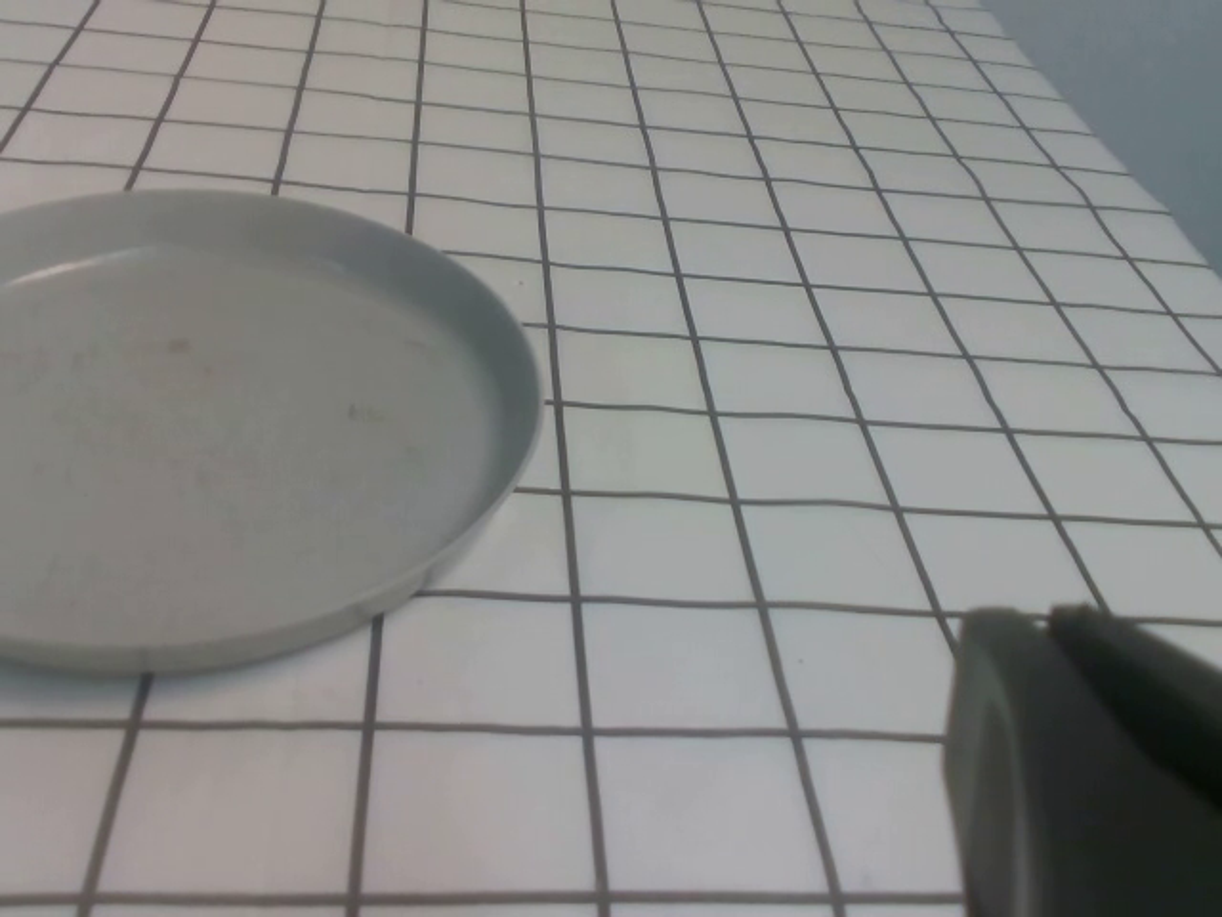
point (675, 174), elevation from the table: 0.000 m
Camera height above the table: 0.215 m
